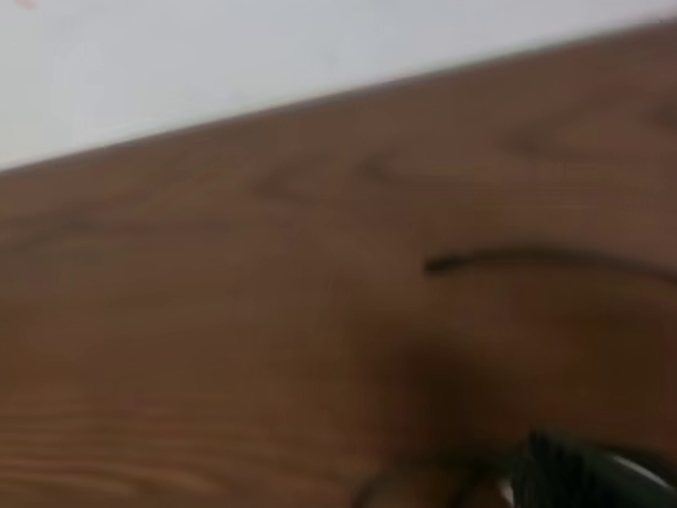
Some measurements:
farther target (pixel (458, 387), pixel (573, 178)): Pixel (573, 178).
depth reading for pixel (461, 348): 15.5 inches.
deeper object, pixel (130, 422) vs pixel (238, 0): Pixel (238, 0).
farther target (pixel (336, 255), pixel (404, 35)): Pixel (404, 35).
measured distance pixel (573, 178) to pixel (461, 348): 5.7 inches.
